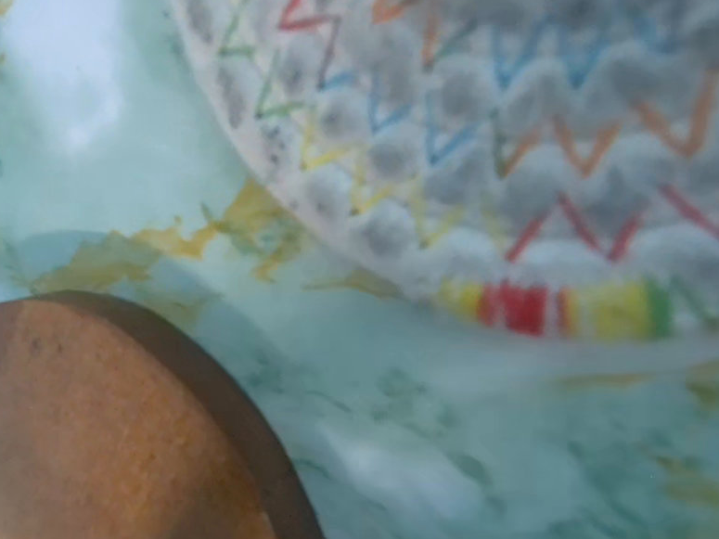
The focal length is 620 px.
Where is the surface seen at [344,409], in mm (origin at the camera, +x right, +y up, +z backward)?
(-2, -19, -90)

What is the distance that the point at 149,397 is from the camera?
0.092 meters

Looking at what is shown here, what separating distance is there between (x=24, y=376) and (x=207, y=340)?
1.52 inches

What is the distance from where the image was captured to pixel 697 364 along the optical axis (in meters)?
0.074

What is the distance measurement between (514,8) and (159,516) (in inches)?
3.19

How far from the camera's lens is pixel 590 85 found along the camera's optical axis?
0.071m

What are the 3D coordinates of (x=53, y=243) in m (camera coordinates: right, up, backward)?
(-0.058, 0.005, -0.109)

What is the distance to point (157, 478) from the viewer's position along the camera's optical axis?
9.4cm

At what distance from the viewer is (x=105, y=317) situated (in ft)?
0.312

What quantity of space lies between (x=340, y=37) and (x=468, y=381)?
4.3cm

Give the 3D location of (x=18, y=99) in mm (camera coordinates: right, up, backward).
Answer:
(-64, 30, -109)

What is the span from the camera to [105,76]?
10.0cm

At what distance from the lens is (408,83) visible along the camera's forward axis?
0.253 ft

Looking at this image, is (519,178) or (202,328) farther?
(202,328)

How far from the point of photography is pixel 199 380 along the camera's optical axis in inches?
3.60

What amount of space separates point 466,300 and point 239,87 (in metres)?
0.039

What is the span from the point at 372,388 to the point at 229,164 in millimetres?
37

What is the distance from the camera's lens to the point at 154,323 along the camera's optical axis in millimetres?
98

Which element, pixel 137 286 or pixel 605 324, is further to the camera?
pixel 137 286

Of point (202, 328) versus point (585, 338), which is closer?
point (585, 338)
